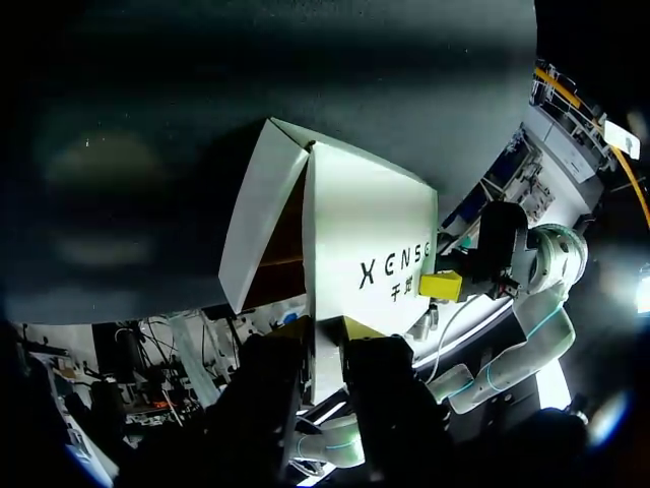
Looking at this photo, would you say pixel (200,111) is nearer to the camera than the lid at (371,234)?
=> yes
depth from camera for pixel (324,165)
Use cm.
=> ~8.7 centimeters
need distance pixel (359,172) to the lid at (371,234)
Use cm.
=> ~3.6 centimeters
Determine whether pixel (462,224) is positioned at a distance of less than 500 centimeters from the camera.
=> yes
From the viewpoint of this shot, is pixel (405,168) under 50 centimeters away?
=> yes
